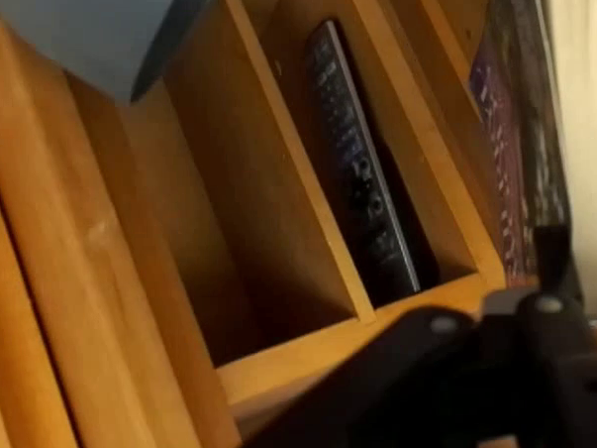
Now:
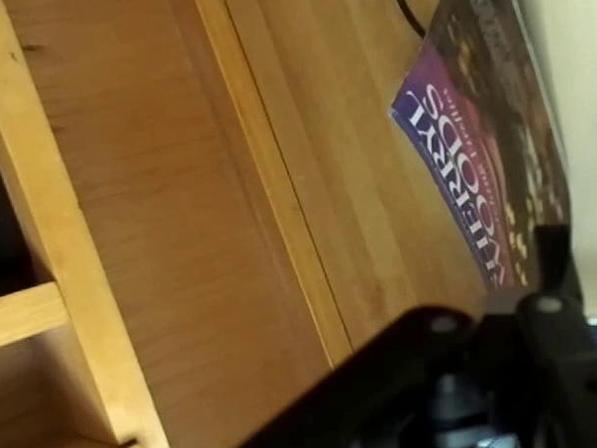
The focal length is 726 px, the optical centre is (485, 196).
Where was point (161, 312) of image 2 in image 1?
hidden
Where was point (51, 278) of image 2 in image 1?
[476, 273]
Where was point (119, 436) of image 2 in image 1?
hidden
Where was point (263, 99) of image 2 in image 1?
hidden
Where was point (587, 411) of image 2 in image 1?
on the gripper
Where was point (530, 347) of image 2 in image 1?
on the gripper
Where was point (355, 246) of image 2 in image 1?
out of view
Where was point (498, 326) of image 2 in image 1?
on the gripper
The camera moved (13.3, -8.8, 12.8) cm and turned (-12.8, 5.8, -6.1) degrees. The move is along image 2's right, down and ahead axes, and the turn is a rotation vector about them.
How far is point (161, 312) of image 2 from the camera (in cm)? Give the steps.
Match in image 1: hidden, so can't triangulate
Depth ≈ 45.4 cm
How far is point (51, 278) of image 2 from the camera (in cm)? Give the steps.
Match in image 1: (476, 273)
Lens distortion: small
Without the rotation = (476, 273) rotated by (12.8, -5.8, 6.1) degrees = (402, 105)
Shift in x = 402 − 51 = 351 px
Pixels from centre = 402 − 485 = -83 px
Depth = (focal length × move right − pixels from centre × move ahead) ÷ shift = (726 × 13.3 − (-83) × 12.8) ÷ 351 = (9655.8 − (-1062.4)) ÷ 351 = 10718.2 ÷ 351 = 30.5 cm
